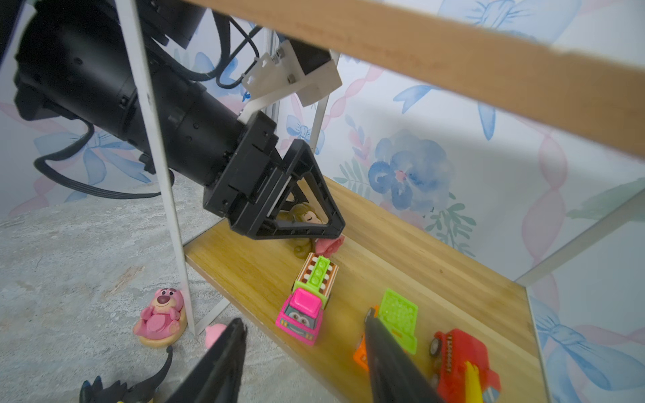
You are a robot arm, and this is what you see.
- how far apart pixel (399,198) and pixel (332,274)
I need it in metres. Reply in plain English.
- Estimated: 0.325 meters.
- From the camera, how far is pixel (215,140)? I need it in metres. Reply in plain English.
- Approximately 0.149 meters.
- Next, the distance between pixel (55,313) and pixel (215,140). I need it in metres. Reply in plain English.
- It's about 0.326 meters.
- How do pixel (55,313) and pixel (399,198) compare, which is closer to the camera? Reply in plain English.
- The closer one is pixel (55,313).
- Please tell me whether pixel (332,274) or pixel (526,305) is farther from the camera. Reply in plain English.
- Pixel (526,305), I'd say.
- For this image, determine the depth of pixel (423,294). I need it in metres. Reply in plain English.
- That's 0.210 meters.
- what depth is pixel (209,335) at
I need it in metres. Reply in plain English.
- Depth: 0.275 meters.
